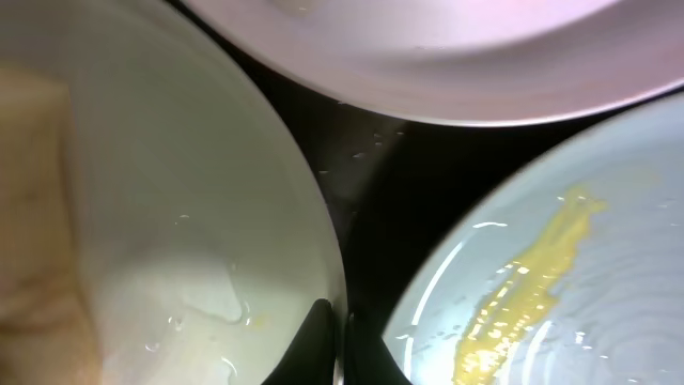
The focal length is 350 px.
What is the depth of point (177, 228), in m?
0.108
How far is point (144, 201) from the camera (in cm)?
10.6
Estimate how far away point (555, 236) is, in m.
0.104
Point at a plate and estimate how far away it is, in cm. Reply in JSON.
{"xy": [212, 262], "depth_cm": 11.1}
